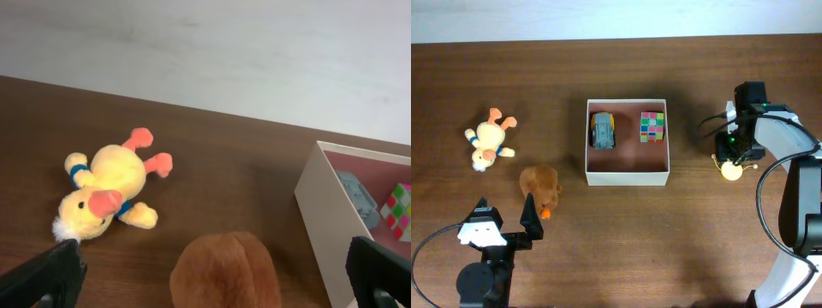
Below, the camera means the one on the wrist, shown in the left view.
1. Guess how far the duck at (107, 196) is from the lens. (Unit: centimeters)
26.5 centimeters
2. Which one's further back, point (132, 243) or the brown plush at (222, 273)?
Point (132, 243)
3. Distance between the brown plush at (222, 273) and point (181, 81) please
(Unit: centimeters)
47.4 centimeters
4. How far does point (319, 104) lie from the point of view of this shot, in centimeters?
61.4 centimeters
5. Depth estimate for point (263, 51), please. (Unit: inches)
22.0 inches
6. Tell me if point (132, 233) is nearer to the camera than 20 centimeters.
No
